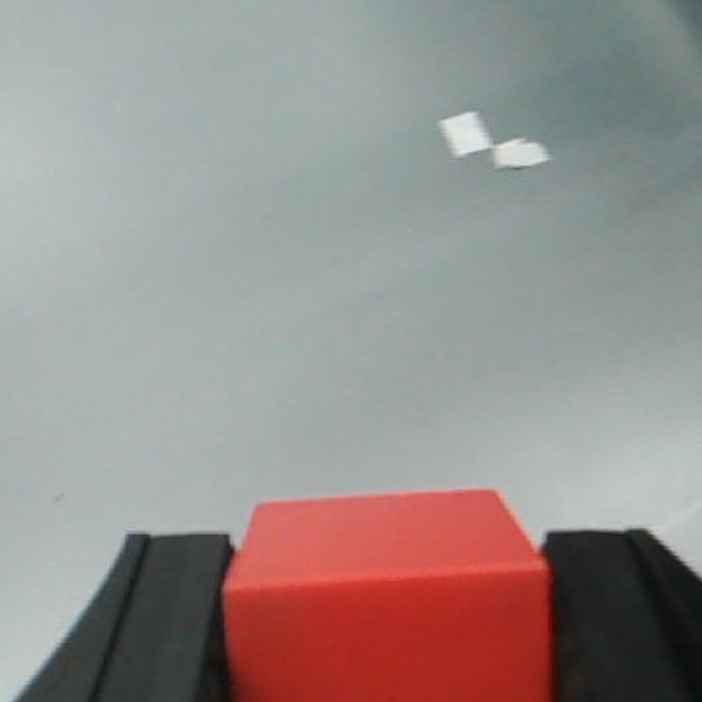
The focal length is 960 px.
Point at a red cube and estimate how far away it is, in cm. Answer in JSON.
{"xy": [390, 636], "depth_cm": 10.9}
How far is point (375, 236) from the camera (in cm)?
131.7
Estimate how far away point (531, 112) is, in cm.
139.4
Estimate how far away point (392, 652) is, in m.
0.109
